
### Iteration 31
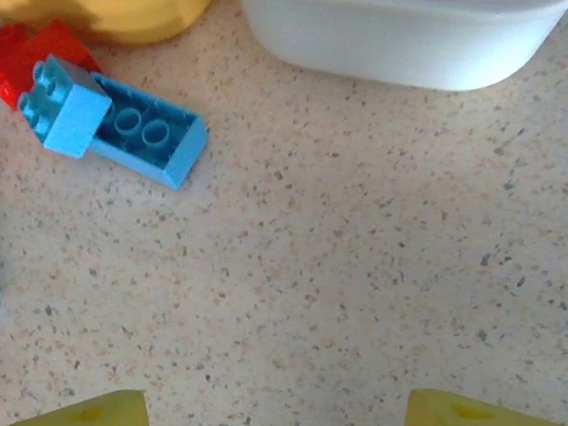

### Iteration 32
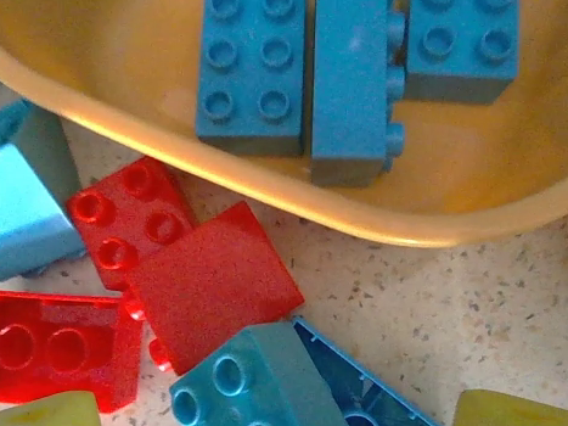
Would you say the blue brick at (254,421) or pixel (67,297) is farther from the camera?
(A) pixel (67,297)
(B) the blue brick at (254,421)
A
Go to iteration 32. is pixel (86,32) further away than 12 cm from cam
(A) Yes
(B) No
A
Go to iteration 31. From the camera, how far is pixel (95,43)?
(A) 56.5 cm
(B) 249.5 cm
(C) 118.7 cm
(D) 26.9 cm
D
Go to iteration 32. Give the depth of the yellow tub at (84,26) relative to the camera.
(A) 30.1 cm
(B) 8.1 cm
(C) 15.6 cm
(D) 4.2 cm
C
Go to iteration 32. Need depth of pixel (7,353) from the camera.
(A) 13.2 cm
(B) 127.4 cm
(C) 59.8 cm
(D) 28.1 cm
A
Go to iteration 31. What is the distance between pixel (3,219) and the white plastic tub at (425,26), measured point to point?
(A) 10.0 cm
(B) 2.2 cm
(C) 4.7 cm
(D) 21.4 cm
D
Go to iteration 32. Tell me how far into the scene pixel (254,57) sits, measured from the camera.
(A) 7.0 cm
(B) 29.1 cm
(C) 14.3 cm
C
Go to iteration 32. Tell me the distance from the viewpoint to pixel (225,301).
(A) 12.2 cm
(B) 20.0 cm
A
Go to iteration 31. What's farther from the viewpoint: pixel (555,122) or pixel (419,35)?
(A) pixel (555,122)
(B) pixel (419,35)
A
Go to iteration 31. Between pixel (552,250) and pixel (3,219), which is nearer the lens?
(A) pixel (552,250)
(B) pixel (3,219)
A
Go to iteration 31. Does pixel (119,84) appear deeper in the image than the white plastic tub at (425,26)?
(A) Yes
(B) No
A
